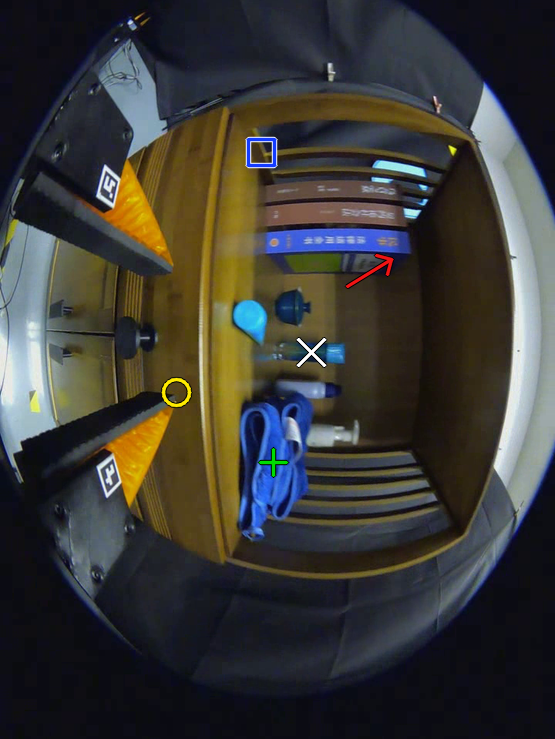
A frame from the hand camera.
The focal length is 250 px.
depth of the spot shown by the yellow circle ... 21.1 cm.
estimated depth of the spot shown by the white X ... 45.0 cm.
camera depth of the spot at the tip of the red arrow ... 36.1 cm.
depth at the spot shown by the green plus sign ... 27.8 cm.
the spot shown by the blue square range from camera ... 25.4 cm.
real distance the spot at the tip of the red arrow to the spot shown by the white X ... 23.6 cm.
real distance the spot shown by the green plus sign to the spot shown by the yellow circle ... 14.6 cm.
